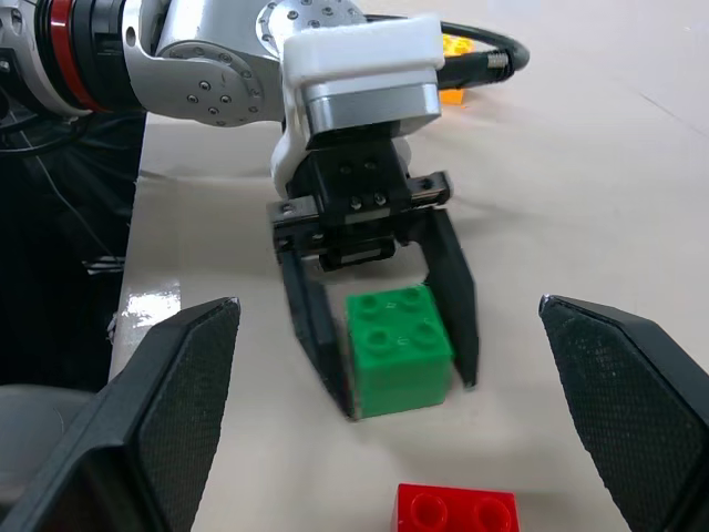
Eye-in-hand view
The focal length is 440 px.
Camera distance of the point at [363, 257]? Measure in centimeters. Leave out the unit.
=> 20.1
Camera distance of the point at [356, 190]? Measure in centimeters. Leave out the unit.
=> 16.5
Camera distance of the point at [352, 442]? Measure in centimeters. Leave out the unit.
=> 16.2
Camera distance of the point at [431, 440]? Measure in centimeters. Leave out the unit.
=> 16.2
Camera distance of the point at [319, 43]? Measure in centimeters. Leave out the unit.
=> 12.1
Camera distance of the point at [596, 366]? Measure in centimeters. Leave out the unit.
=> 8.1
